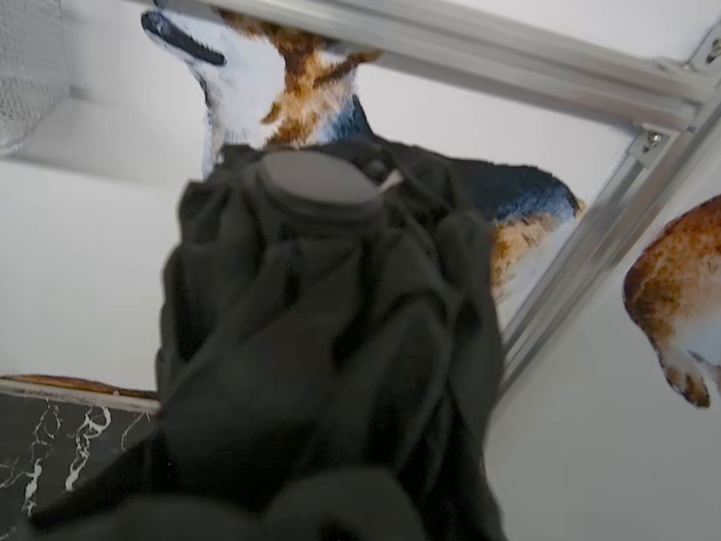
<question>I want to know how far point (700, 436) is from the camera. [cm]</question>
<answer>35.7 centimetres or so.</answer>
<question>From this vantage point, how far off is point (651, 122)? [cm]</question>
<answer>The camera is 37.3 centimetres from point (651, 122).</answer>
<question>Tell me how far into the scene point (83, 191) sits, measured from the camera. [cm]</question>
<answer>Somewhere near 36.5 centimetres.</answer>
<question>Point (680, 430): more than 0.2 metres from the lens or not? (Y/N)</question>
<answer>Y</answer>
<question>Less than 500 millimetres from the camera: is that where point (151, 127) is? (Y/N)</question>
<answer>Y</answer>
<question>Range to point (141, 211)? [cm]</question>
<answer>It's roughly 38.4 centimetres from the lens.</answer>
